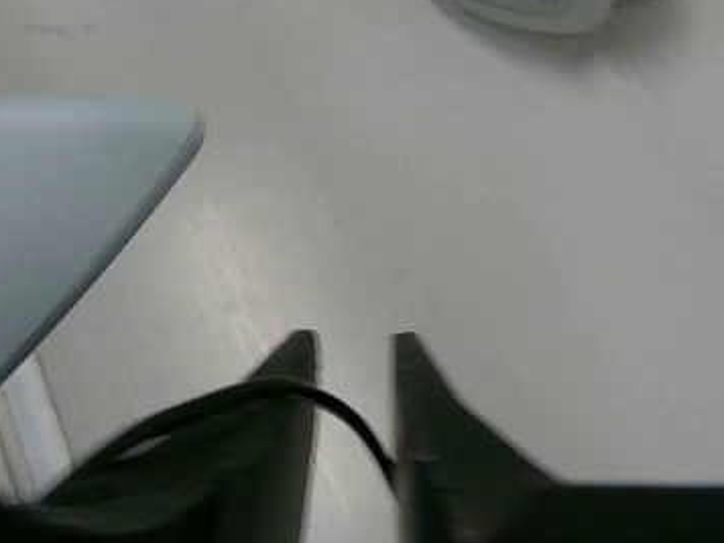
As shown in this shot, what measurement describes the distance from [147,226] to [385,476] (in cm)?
18.0

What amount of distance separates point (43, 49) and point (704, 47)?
40.7 cm

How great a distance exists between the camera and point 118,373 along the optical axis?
393 mm

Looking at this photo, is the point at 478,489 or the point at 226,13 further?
the point at 226,13

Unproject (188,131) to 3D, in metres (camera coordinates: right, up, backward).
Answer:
(-0.017, 0.014, -0.078)

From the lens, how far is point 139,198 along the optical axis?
7.6 cm

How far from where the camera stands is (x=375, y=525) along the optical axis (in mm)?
373

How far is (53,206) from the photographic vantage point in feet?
0.237

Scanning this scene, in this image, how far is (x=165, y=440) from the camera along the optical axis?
0.092m

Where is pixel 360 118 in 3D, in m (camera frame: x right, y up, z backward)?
(0.000, 0.088, -0.460)

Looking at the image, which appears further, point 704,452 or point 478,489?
point 704,452

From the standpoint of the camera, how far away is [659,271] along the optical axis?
0.435 meters

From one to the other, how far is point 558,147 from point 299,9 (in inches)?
7.06

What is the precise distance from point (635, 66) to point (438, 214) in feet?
0.555

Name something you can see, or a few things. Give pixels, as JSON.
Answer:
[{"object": "black cable", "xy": [204, 415]}]

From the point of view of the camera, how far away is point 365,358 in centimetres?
40.4

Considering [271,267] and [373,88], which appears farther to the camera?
[373,88]

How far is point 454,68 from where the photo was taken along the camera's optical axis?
1.572ft
